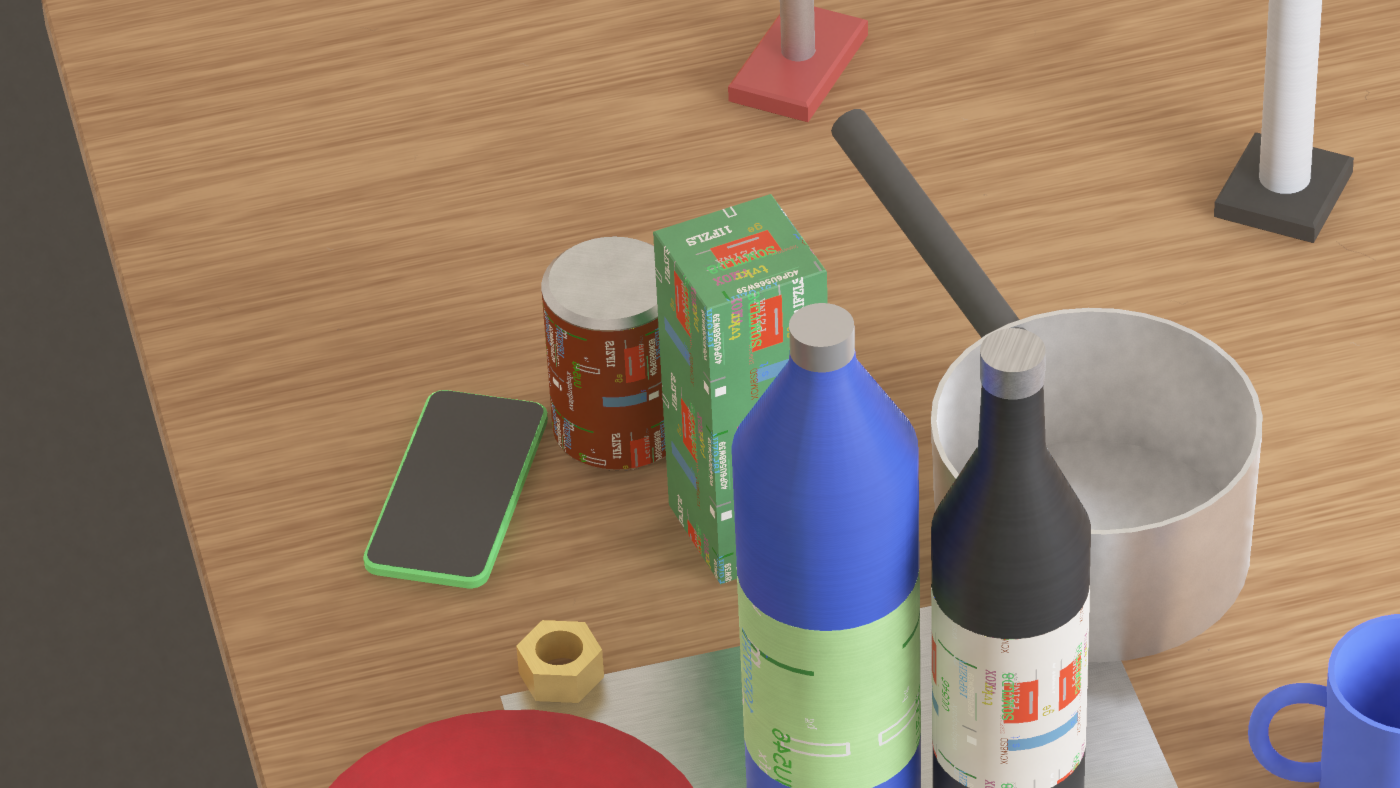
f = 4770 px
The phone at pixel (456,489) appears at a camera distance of 2.56 m.
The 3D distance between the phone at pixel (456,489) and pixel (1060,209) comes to 0.40 m.
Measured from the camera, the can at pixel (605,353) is 2.51 m away.
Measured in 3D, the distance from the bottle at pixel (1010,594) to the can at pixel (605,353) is 0.35 m.
